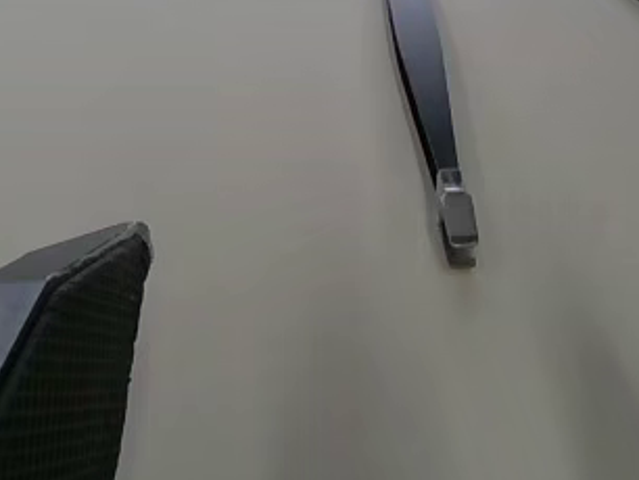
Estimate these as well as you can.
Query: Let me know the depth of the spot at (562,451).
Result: approx. 13.0 cm
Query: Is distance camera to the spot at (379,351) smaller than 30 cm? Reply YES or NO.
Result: YES
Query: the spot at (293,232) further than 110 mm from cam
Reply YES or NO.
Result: YES
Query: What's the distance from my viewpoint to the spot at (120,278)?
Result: approx. 9.3 cm
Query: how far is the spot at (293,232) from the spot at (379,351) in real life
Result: approx. 3.0 cm
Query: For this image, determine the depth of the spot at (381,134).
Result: approx. 17.2 cm
